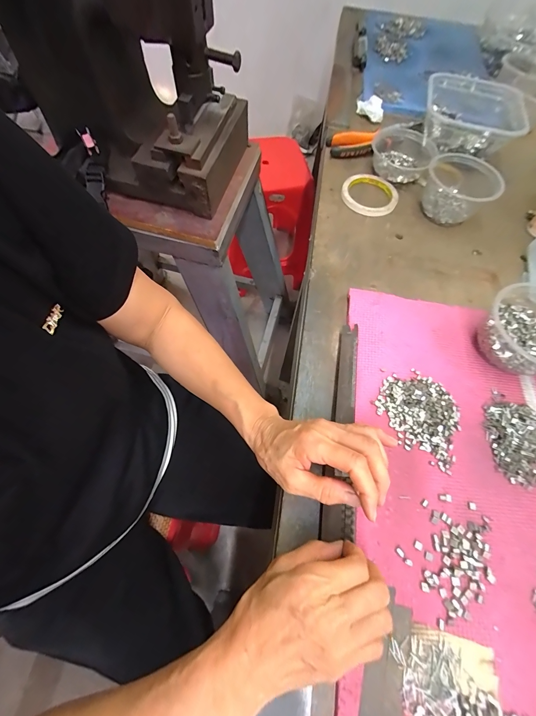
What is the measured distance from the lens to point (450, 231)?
47.3 centimetres

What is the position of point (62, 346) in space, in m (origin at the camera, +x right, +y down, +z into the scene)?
(-0.156, -0.009, 0.213)

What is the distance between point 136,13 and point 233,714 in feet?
2.183

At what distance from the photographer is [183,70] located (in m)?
0.400

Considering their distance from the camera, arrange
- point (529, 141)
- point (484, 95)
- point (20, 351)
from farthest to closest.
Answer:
1. point (529, 141)
2. point (484, 95)
3. point (20, 351)

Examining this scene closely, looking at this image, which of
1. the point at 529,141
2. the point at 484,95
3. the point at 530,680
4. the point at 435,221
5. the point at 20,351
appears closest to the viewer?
the point at 20,351

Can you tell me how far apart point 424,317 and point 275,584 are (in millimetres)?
353

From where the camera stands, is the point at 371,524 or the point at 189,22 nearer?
the point at 371,524

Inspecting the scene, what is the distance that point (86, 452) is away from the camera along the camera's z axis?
267 mm

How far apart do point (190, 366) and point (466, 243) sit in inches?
19.08

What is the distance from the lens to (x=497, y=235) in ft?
1.533

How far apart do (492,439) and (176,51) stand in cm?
63.8

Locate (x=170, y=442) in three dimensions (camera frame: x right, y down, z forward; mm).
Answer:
(-153, 133, 440)

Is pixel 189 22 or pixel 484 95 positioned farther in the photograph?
pixel 484 95

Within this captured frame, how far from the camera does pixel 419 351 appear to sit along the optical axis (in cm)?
36.4

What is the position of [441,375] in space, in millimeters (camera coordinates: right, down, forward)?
(218, 22, 350)

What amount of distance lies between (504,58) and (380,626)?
1084 millimetres

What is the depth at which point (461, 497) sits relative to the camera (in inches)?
11.57

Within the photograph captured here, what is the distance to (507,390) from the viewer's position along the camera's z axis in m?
0.347

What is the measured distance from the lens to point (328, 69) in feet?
3.347

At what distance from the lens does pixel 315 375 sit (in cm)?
35.7

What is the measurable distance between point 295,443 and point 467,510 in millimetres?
202

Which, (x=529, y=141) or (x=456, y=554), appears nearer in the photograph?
(x=456, y=554)
